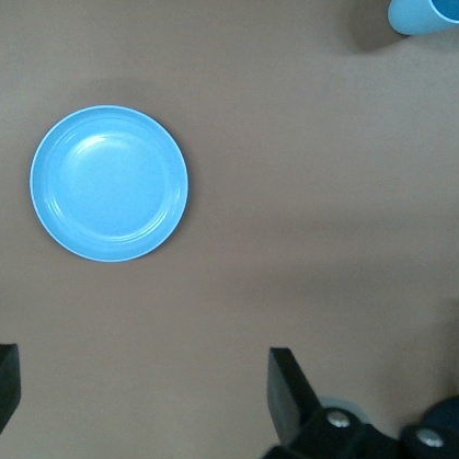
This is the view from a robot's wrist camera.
> In which lateral direction, left or right, does the blue dish @ [108, 183] sit relative to the gripper?
left
> In gripper-forward terms, how far away is the blue dish @ [108, 183] from the tips? Answer in millimeters. No need to be exact.
395 mm
> What up/down adjustment of the end effector, in its own frame, centers it on the blue dish @ [108, 183]? Answer in millimeters. No need to be exact.
40 mm up
